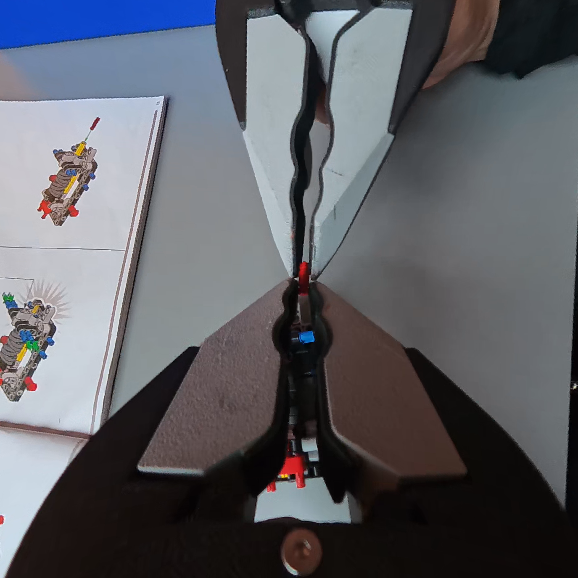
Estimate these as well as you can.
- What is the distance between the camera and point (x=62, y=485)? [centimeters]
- It's about 6.1cm away.
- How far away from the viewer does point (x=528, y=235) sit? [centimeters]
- 21.1cm from the camera.
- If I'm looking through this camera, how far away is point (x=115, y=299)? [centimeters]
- 24.6cm from the camera.
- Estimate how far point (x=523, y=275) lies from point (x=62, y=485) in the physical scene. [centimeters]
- Approximately 24.0cm.
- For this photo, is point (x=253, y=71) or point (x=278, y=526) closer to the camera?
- Closer: point (x=278, y=526)
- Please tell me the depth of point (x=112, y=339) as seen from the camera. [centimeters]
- It's about 23.8cm away.
